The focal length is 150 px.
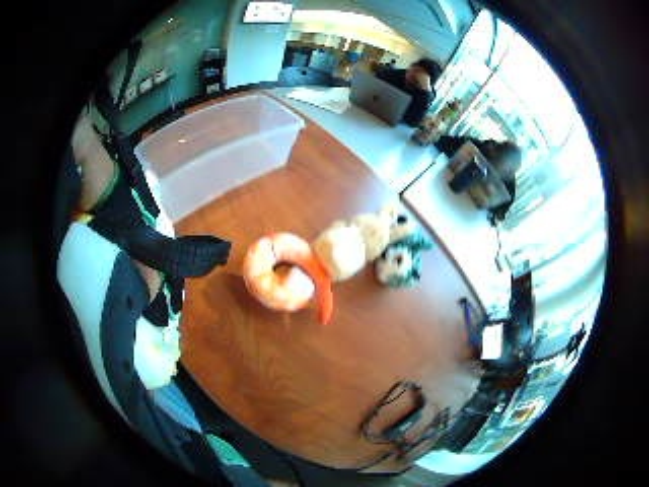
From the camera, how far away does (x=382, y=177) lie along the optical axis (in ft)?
1.35

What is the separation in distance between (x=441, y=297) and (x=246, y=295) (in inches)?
16.86

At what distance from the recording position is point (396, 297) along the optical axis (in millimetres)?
283

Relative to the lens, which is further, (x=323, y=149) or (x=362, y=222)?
(x=323, y=149)

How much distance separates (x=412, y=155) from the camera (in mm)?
531

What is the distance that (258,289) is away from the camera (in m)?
0.16

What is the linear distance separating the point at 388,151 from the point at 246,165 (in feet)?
1.57

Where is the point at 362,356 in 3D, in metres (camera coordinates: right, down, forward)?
(0.059, 0.221, 0.227)

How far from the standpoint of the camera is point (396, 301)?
28.0 cm

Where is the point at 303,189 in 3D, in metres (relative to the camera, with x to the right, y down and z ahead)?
(-0.057, -0.098, 0.323)

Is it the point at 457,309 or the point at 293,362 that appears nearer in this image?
the point at 293,362

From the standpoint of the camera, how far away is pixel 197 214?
0.24 meters

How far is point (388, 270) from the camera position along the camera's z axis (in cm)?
25.0

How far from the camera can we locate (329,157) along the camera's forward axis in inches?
15.04

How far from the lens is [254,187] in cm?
29.0

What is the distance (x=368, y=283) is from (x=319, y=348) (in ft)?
0.48

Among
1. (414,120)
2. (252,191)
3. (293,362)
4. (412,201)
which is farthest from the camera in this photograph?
(414,120)

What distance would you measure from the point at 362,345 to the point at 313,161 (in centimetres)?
41.6

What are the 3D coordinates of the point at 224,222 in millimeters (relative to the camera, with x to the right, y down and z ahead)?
(-198, -23, 252)

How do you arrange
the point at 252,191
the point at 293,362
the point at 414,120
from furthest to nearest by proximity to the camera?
the point at 414,120
the point at 252,191
the point at 293,362

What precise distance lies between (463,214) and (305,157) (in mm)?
591

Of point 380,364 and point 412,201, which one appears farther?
point 412,201

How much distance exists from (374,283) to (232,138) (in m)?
0.46
